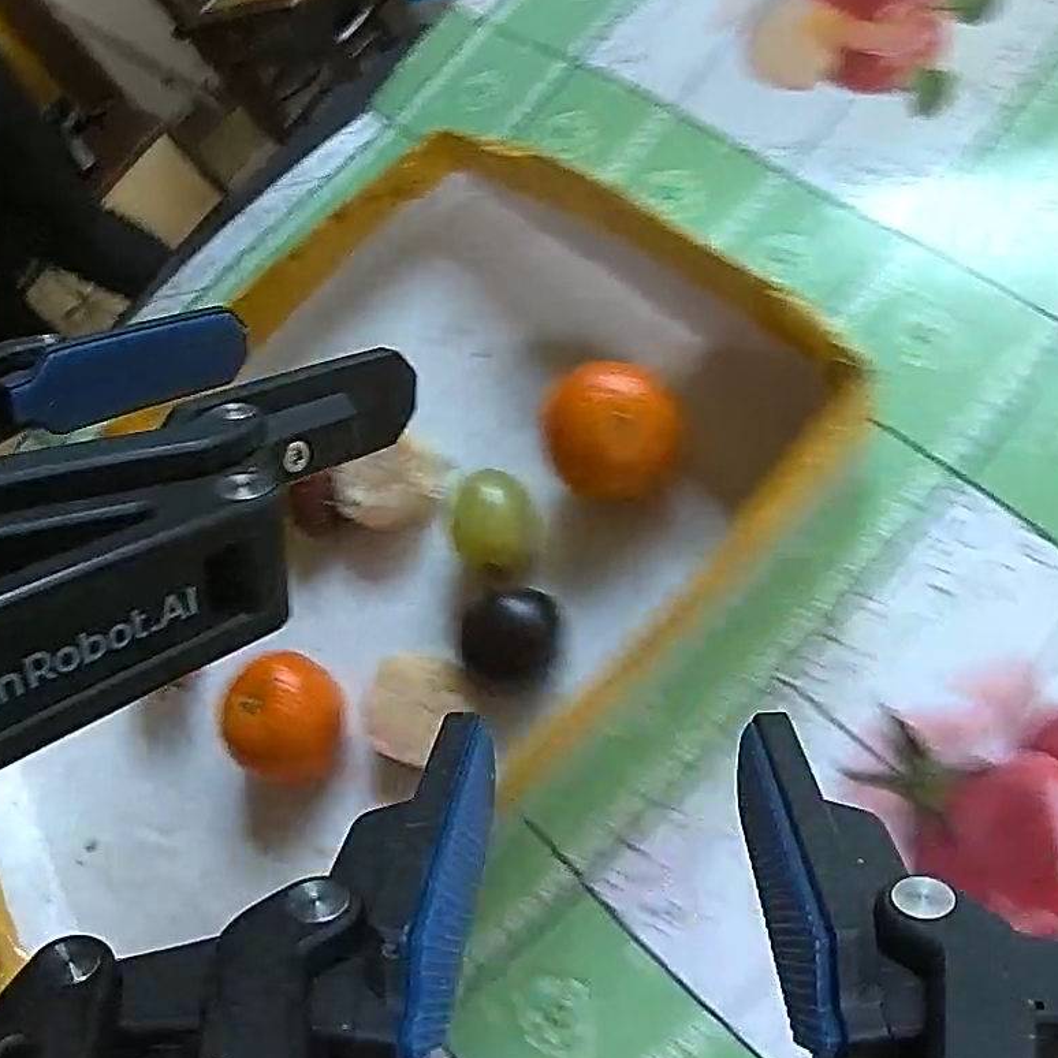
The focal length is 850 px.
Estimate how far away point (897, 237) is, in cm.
23.6
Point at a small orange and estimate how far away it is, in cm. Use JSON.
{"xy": [613, 423], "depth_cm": 20.3}
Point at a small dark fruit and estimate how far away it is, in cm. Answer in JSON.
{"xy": [507, 632], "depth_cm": 20.1}
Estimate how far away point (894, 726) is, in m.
0.182
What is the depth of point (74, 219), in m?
1.046
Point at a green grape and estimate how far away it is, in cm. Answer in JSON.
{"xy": [492, 509], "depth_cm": 21.6}
